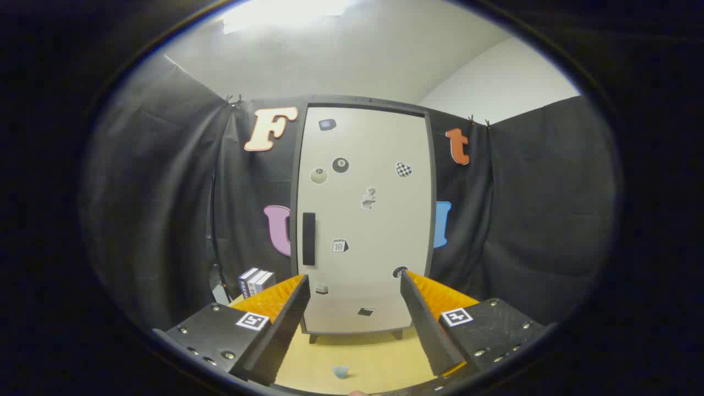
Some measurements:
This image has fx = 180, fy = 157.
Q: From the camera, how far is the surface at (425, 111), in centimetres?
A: 47.0
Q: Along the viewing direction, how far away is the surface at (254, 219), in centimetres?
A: 82.6
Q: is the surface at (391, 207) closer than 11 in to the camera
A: no
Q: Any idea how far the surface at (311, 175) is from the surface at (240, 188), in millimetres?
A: 642
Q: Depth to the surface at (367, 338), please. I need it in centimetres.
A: 51.8
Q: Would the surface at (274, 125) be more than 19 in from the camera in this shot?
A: yes
